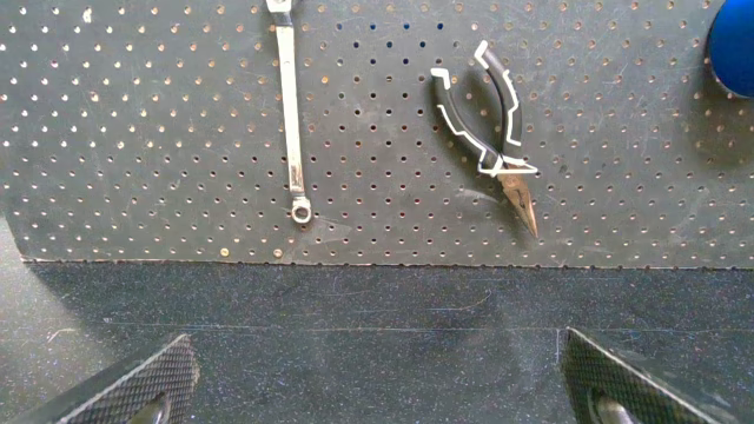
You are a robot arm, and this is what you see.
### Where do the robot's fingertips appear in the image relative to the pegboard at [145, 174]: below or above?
Below

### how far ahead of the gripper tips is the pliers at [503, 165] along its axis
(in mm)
226

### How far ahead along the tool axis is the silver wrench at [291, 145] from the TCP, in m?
0.240

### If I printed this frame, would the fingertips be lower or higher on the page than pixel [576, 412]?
Higher

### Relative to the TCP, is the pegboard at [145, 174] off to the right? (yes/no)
No

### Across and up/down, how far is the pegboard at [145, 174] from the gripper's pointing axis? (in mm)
left by 218, then down by 48

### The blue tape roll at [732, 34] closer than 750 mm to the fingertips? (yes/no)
Yes

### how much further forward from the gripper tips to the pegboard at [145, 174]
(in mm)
238

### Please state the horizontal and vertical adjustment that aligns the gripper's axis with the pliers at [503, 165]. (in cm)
right by 9.3, then down by 2.8

